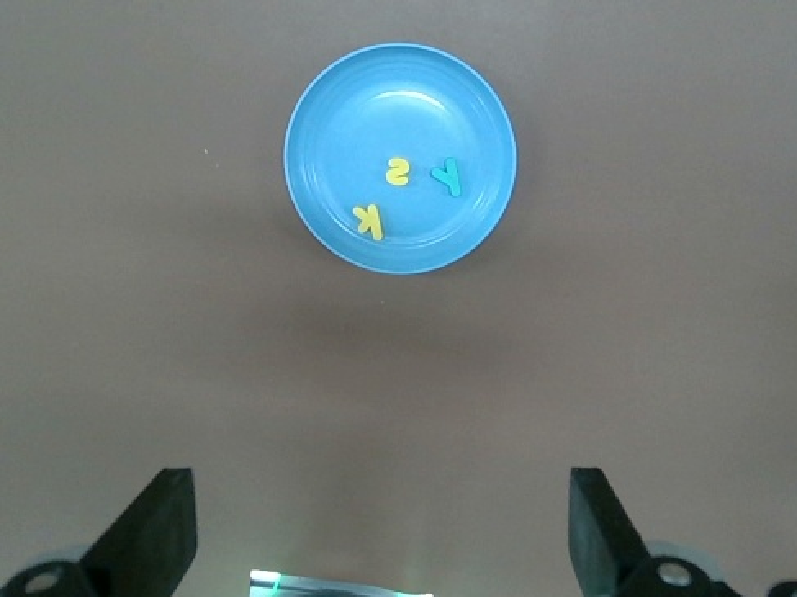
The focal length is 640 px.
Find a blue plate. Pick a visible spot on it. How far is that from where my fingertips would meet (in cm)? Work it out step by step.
Where the fingertips would meet: pixel (384, 482), depth ≈ 16.4 cm
Blue plate: pixel (337, 121), depth ≈ 54.9 cm
Ahead = object depth − fingertip depth = 54.9 − 16.4 = 38.5 cm
Right of the fingertips ≈ -6.4 cm
Down from the fingertips ≈ -16.7 cm
Straight-line distance = √(ahead² + right² + down²) = √(38.5² + (-6.4)² + (-16.7)²) = 42.5 cm
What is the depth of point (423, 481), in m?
0.64
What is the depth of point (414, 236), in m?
0.58
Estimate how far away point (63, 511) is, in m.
0.65
